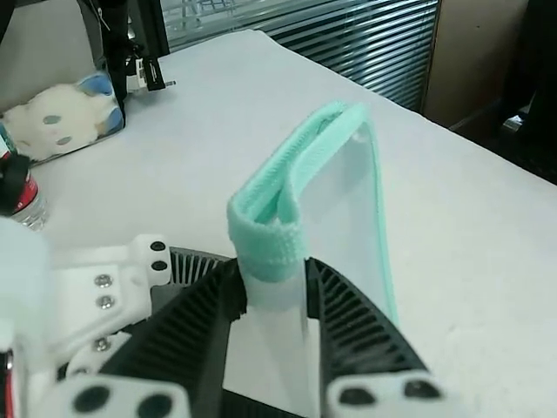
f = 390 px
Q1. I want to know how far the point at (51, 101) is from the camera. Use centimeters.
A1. That's 39.7 cm.

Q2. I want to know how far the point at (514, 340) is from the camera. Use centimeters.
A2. That's 30.0 cm.

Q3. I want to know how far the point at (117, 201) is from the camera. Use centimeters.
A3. That's 39.8 cm.

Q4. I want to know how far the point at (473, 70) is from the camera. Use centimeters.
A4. That's 109.7 cm.

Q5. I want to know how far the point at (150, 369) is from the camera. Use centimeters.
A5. That's 8.4 cm.

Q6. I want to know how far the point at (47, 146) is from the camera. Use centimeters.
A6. That's 41.9 cm.

